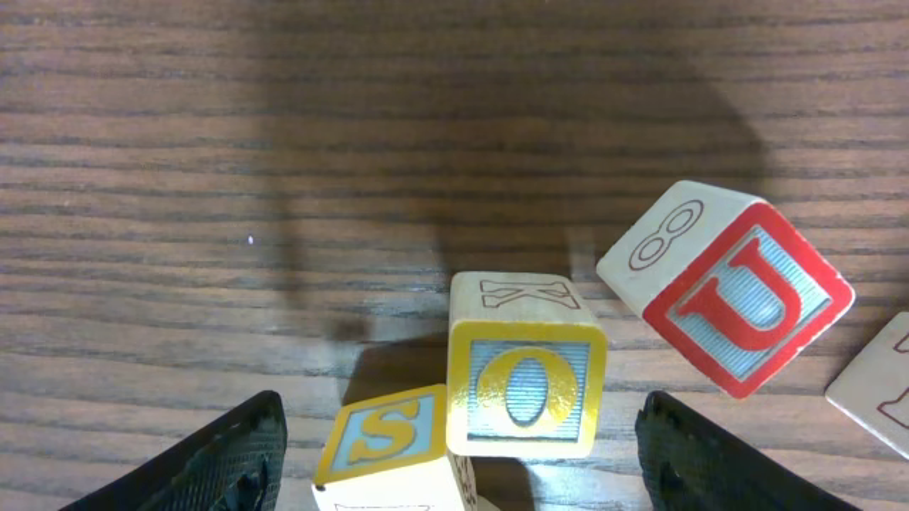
[INFO] the red-lettered cube at (715,270) z distance from camera: 0.084 m
[INFO] L/R offset to the red-lettered cube at (715,270): 0.048 m right
[INFO] the yellow-faced cube at (526,332) left-right offset: 0.013 m right
